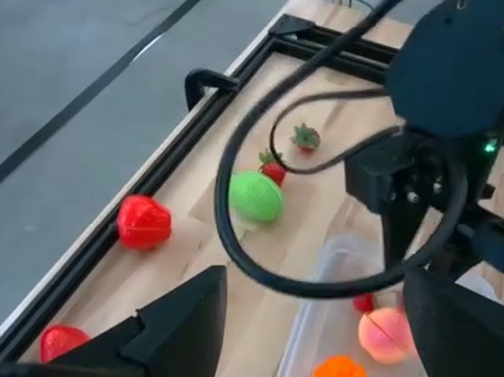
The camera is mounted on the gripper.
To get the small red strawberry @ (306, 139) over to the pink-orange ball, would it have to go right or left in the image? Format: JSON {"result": "right"}
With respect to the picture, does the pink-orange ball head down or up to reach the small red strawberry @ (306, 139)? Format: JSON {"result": "up"}
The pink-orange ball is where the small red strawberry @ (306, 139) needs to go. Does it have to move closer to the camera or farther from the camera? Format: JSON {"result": "closer"}
